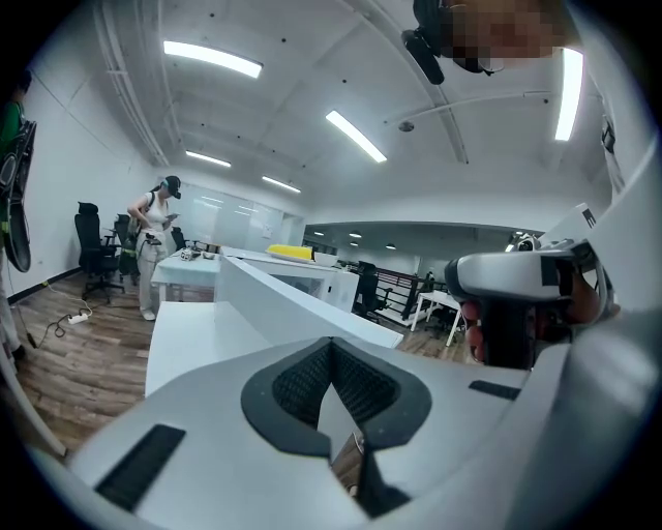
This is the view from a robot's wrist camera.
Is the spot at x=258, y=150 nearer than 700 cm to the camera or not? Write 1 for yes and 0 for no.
1

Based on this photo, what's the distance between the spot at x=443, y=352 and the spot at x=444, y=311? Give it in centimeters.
Approximately 115.5 cm.

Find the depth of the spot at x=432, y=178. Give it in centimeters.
Maybe 263.1 cm.

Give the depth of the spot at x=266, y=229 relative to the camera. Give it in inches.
It's 203.8 in away.

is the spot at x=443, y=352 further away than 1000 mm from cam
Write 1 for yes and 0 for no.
1

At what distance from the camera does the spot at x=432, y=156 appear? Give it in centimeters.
I'd estimate 251.9 cm.

